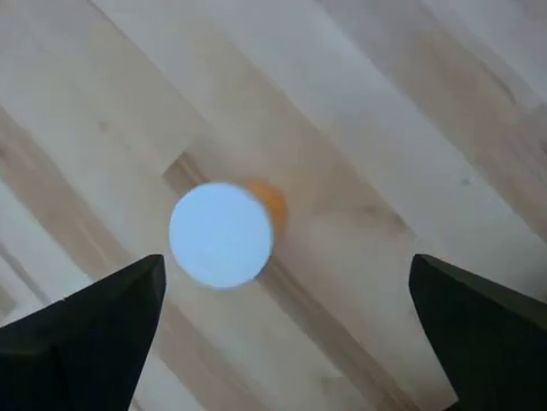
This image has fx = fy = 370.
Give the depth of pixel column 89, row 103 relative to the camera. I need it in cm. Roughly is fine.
22 cm
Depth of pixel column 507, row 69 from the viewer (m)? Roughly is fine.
0.18 m
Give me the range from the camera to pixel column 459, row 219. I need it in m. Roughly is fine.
0.20 m
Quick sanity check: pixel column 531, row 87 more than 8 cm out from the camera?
yes
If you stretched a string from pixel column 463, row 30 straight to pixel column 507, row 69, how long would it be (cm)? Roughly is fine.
3 cm
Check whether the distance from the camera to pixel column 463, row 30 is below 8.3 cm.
no
